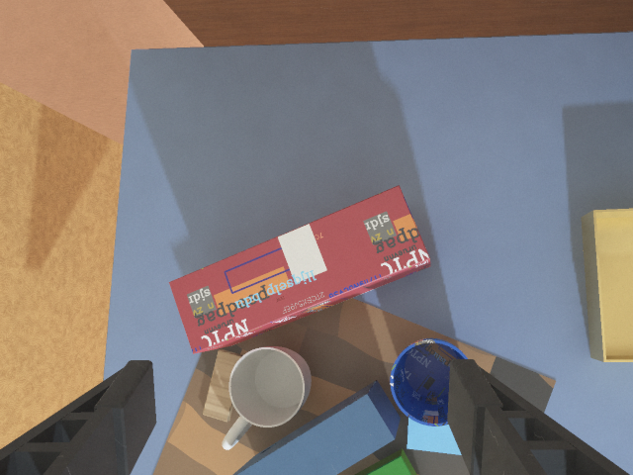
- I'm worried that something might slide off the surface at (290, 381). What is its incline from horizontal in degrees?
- 0 deg
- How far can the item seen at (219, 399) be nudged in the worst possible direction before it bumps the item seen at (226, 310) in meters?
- 0.006 m
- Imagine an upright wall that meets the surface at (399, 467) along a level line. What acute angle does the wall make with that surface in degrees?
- 89 deg
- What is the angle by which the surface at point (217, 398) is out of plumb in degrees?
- 90 deg
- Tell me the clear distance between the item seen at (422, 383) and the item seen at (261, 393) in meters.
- 0.080 m
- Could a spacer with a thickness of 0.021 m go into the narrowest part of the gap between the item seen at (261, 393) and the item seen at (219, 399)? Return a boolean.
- false
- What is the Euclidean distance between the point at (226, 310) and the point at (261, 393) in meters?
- 0.131 m
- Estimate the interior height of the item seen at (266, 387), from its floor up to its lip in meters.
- 0.058 m
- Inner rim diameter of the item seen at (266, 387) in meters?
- 0.068 m
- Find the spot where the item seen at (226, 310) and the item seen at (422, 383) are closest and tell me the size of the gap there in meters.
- 0.058 m
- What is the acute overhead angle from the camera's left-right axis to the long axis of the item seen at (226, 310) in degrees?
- 21 deg
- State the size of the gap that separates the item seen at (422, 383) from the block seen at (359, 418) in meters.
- 0.018 m
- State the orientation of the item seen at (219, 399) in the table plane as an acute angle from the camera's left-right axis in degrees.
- 76 deg
